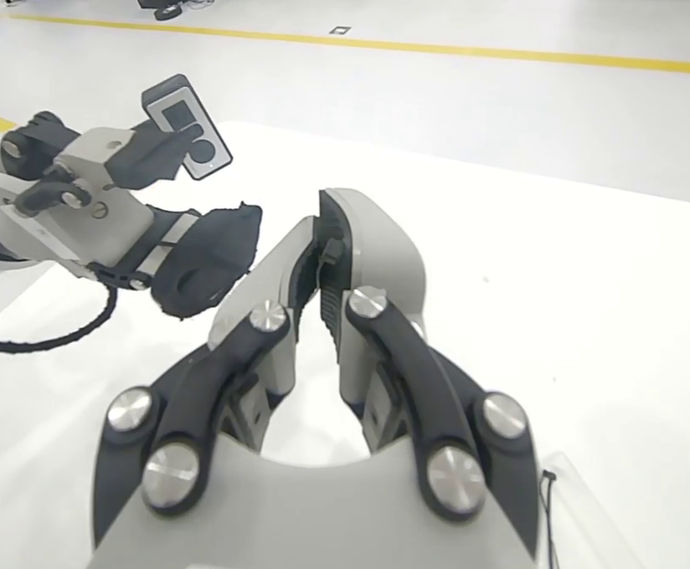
Q: Looking at this photo, what's the depth of point (419, 109)?
A: 171.9 centimeters.
Q: Is point (450, 272) more than 22 centimeters from where the picture was taken?
A: Yes.
Q: point (434, 151) further than 63 centimeters from cam
A: Yes.
Q: Estimate how far from the lens point (44, 380) is.
A: 40.1 centimeters.
